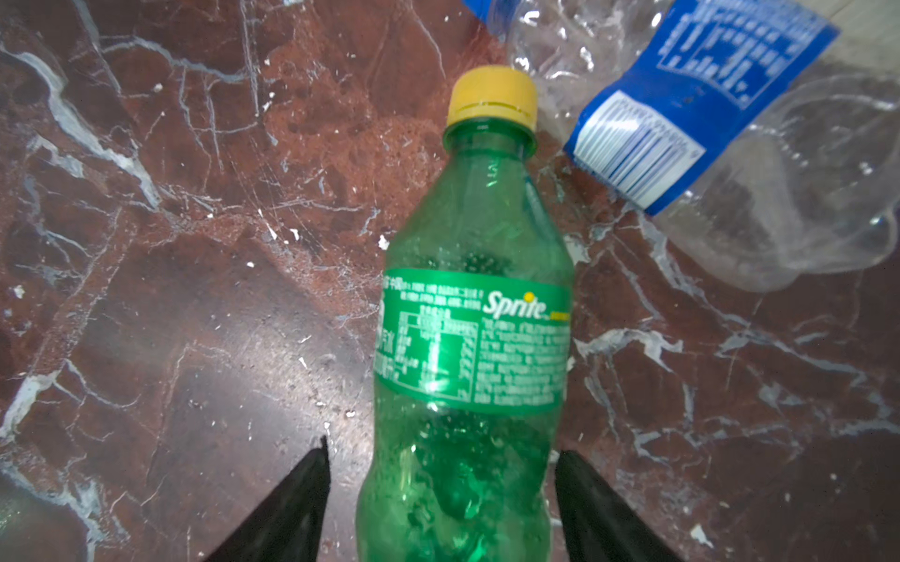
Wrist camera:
Operator: If objects in the photo were listed from top to bottom, which of the bottle seen at column 476, row 301 or the yellow cap seen at column 495, row 90 would come later?
(1) the bottle
(2) the yellow cap
Robot: 1
Operator: If a level laser beam moves upward across the image from its bottom, which of the yellow cap seen at column 495, row 90 or the bottle seen at column 476, row 301 does it cross first?
(1) the yellow cap
(2) the bottle
Robot: 2
